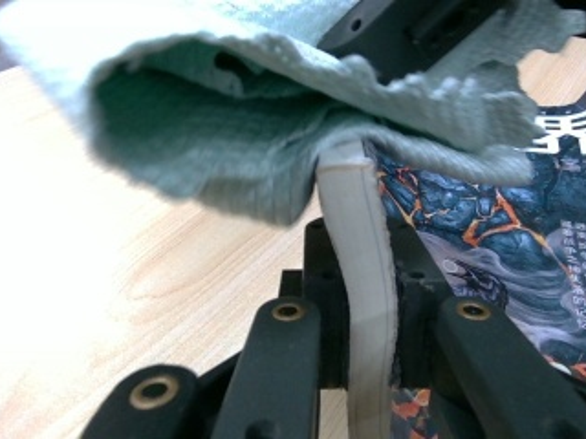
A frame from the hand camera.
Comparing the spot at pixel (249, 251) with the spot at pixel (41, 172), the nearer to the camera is the spot at pixel (249, 251).
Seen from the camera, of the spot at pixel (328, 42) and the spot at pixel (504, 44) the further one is the spot at pixel (504, 44).
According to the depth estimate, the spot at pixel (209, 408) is six centimetres from the camera.
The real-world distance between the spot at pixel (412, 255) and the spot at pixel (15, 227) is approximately twenty-four centimetres.
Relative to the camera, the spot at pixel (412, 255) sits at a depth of nine centimetres.
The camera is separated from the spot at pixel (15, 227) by twenty-four centimetres.
